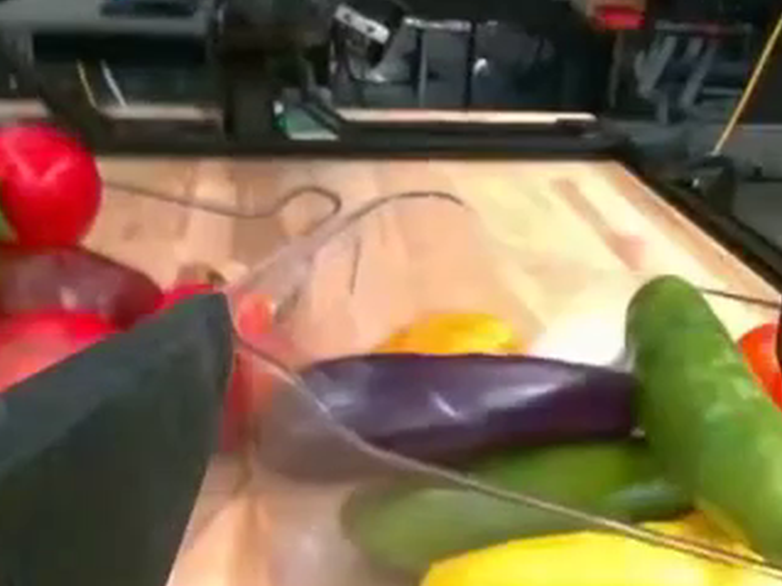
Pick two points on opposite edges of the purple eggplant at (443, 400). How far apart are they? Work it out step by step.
Physical size: about 3.7 cm
Endpoints: (438, 356), (451, 463)
Size in the image = sqrt((451 - 438)^2 + (463 - 356)^2) = 108 px
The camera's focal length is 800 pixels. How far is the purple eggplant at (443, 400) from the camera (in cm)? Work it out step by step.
Depth = focal length * physical size / size in the image = 800 * 3.7 / 108 = 27.4 cm
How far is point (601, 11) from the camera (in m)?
2.440
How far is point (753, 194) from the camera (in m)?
3.337
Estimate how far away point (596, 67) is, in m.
3.409
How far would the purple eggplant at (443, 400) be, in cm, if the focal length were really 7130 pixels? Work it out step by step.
Depth = focal length * physical size / size in the image = 7130 * 3.7 / 108 = 244.3 cm
